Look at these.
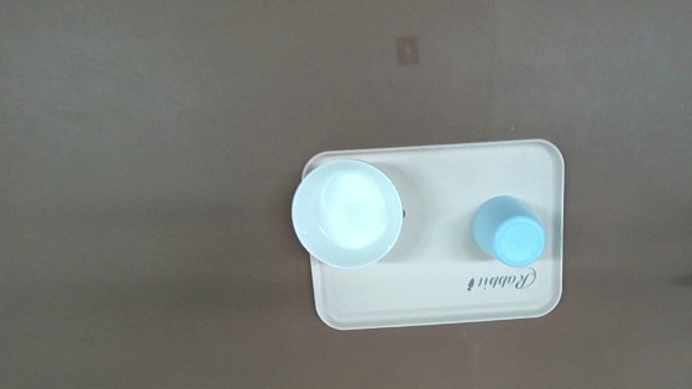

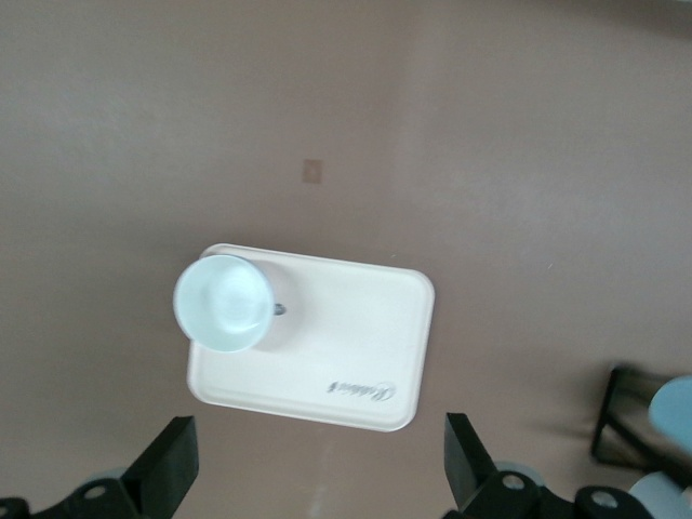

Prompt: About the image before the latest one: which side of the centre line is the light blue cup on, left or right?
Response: right

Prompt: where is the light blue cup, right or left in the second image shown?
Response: left

